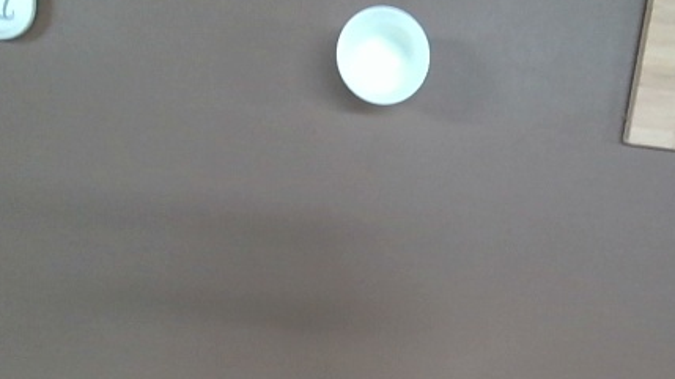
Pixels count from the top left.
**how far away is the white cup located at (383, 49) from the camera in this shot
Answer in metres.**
0.526 metres

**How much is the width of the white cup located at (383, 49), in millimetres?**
76 millimetres

